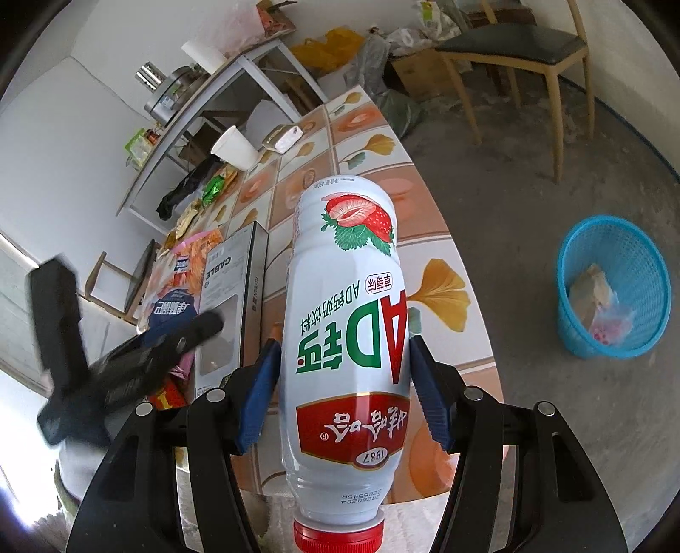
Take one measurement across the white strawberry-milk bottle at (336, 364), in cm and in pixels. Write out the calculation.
Physical size ≈ 4.9 cm
Endpoints: (282, 364), (408, 364)
Apparent size = 408 - 282 = 126 px
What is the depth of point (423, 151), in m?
0.917
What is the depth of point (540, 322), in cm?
47.0
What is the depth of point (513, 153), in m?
0.683
